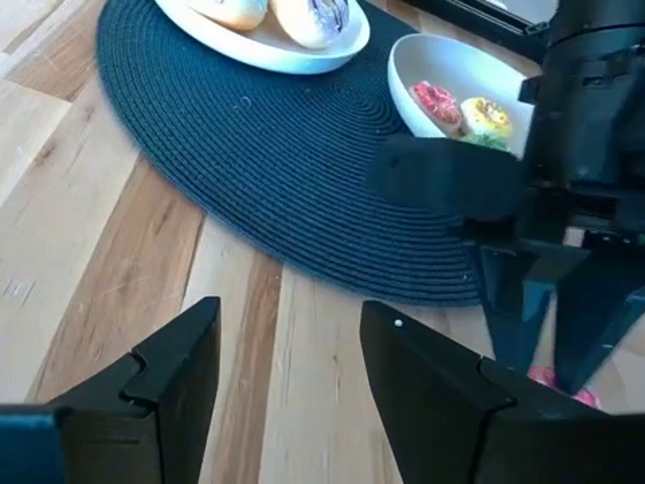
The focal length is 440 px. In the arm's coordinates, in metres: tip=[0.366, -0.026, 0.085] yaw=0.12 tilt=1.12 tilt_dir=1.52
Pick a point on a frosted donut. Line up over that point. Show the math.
Frosted donut: pixel (309, 27)
Where the gripper would land: (217, 432)
Gap right in the image ≈ 0.035 m
Gap up in the image ≈ 0.281 m
Image right, in the arm's axes = (cos(yaw), sin(yaw)) = (cos(0.12), sin(0.12)) = (0.993, 0.120)
Image up, in the arm's axes = (-sin(yaw), cos(yaw)) = (-0.120, 0.993)
Move = gap right · image right + gap up · image up = 0.035 · (0.993, 0.120) + 0.281 · (-0.120, 0.993) = (0.001, 0.283) m
New position = tip + move = (0.366, -0.026) + (0.001, 0.283) = (0.367, 0.257) m
Length of the move = √(0.001² + 0.283²) = 0.283 m
Lined up before the move (within 0.02 m)? 0.283 ≥ 0.02, so no
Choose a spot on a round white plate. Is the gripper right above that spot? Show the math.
Round white plate: pixel (262, 47)
Where the gripper would land: (217, 432)
Gap right in the image ≈ 0.002 m
Gap up in the image ≈ 0.244 m
Image right, in the arm's axes = (cos(yaw), sin(yaw)) = (cos(0.12), sin(0.12)) = (0.993, 0.120)
Image up, in the arm's axes = (-sin(yaw), cos(yaw)) = (-0.120, 0.993)
Move = gap right · image right + gap up · image up = 0.002 · (0.993, 0.120) + 0.244 · (-0.120, 0.993) = (-0.027, 0.243) m
New position = tip + move = (0.366, -0.026) + (-0.027, 0.243) = (0.339, 0.217) m
Length of the move = √((-0.027)² + 0.243²) = 0.244 m
Lined up (within 0.02 m)? 0.244 ≥ 0.02, so no
